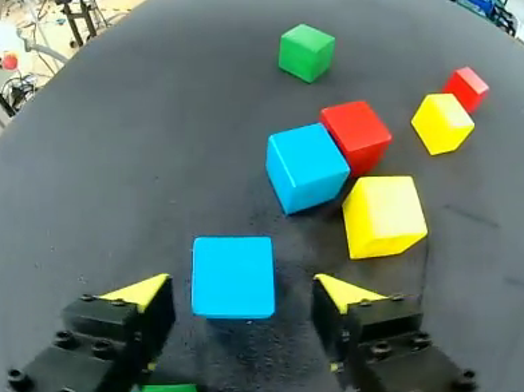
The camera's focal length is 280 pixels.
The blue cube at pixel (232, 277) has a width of 1 inch.
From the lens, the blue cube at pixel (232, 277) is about 4 inches away.
